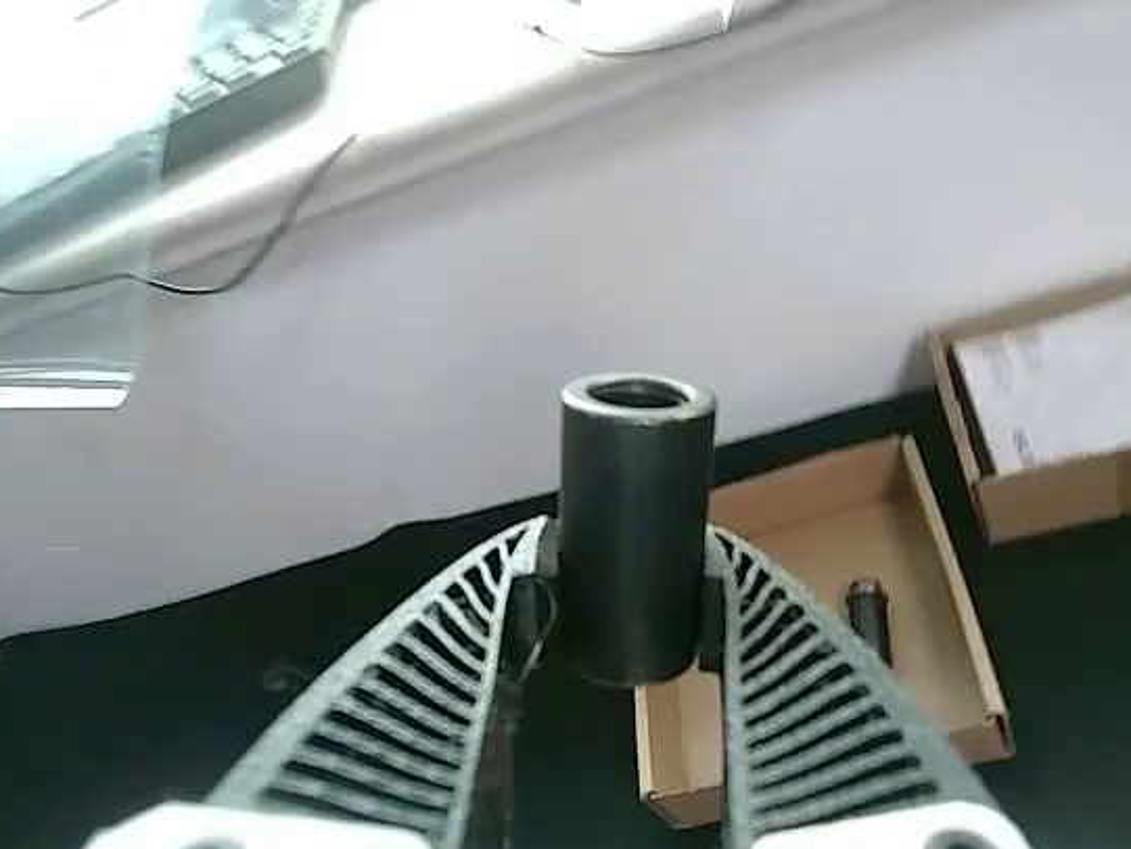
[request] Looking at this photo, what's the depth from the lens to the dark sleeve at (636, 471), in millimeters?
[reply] about 119 mm
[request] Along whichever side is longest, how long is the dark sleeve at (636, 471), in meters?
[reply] about 0.043 m
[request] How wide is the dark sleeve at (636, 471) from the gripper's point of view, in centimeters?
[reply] about 2.0 cm
